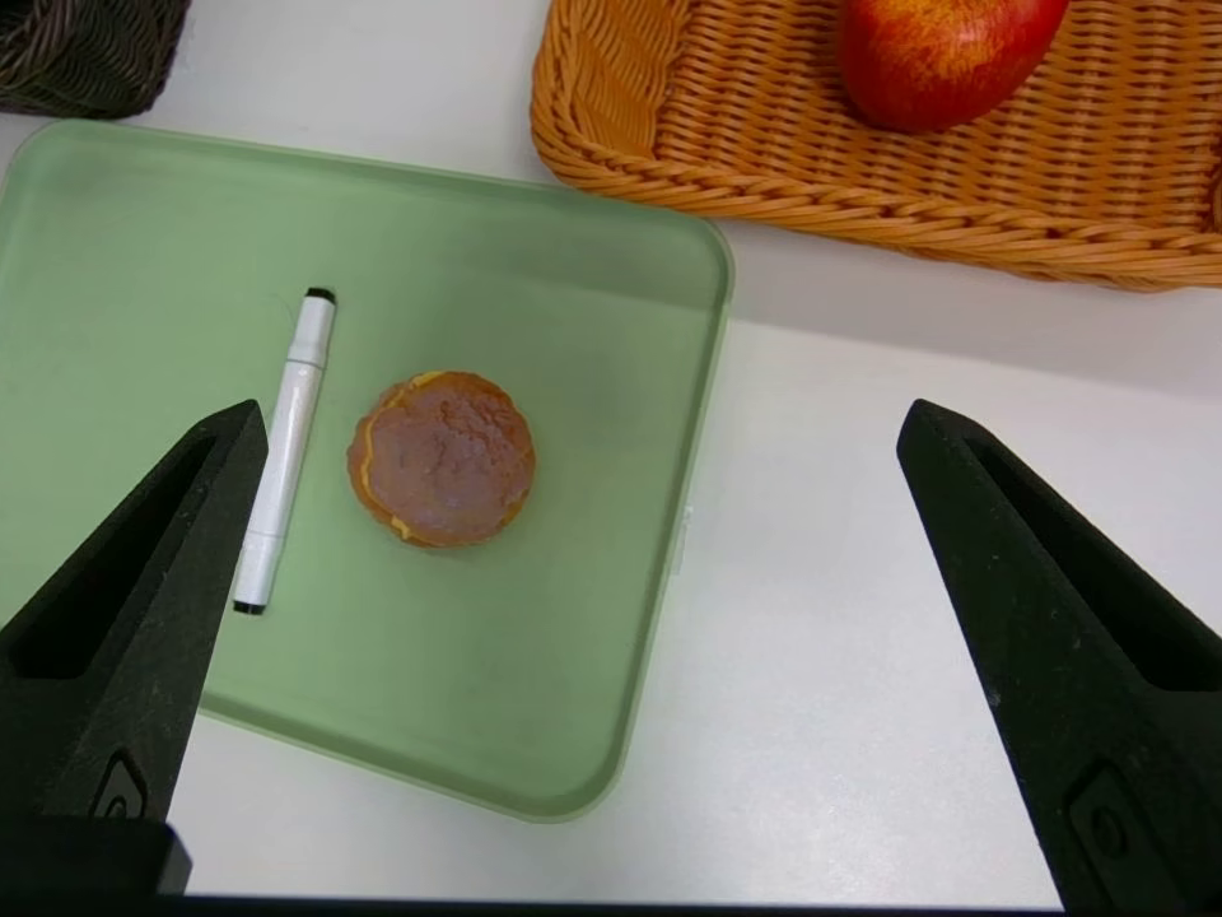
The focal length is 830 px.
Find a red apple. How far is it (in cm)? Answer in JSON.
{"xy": [940, 55], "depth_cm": 29.3}
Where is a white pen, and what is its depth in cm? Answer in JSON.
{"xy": [306, 354], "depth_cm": 38.5}
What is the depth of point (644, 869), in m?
0.332
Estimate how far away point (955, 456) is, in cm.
9.9
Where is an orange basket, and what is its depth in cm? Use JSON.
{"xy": [1127, 182], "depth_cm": 33.2}
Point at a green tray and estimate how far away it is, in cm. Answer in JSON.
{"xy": [435, 664], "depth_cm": 36.2}
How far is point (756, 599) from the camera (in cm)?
34.4
